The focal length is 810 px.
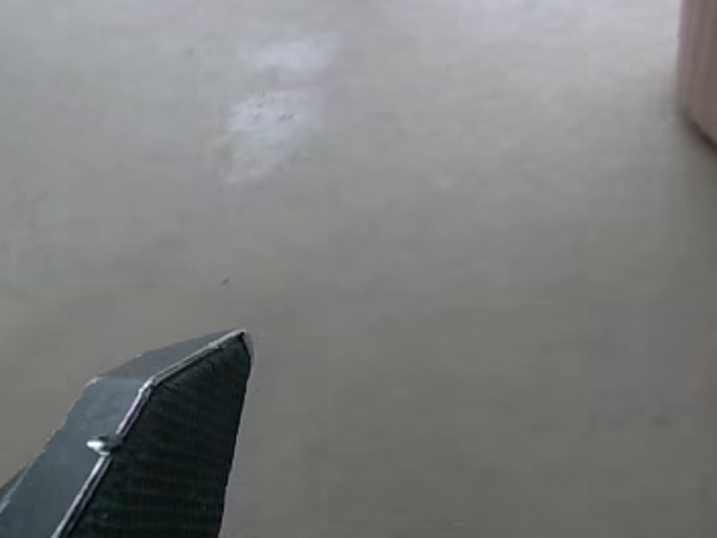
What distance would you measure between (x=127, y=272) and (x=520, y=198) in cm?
7.9

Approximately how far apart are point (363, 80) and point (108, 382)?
0.443 ft

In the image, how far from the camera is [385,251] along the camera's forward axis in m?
0.15

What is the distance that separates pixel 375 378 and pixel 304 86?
96 millimetres

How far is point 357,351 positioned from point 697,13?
9.6cm

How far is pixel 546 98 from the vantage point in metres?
0.18

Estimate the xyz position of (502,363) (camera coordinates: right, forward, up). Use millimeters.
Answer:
(24, 130, -16)

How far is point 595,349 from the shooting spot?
12.9cm

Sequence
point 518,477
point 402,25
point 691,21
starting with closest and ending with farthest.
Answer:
point 518,477 < point 691,21 < point 402,25

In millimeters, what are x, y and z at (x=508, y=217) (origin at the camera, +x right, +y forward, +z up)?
(30, 157, 10)

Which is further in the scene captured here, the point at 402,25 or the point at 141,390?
the point at 402,25

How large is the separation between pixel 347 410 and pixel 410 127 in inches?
3.10

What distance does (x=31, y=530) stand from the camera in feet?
0.21

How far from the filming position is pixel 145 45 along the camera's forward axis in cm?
23.1

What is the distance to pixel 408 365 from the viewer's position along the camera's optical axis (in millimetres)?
133

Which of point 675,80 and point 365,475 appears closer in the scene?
point 365,475

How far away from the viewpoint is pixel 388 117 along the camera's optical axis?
18.8 centimetres

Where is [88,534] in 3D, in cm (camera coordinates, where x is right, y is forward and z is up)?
(-2.1, 6.5, -2.1)

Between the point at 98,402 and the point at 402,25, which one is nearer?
the point at 98,402

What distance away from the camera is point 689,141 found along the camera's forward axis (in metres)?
0.17

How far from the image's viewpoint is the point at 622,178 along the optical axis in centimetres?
15.9

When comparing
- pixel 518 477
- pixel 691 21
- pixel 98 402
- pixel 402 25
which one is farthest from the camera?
pixel 402 25

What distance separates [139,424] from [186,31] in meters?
0.18
